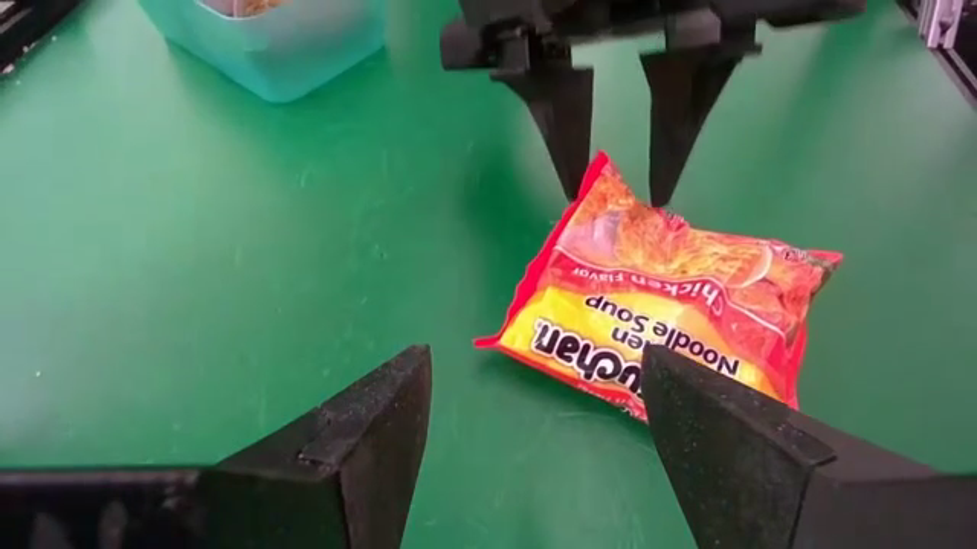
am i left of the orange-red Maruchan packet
yes
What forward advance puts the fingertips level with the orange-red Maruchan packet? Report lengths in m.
~0.112 m
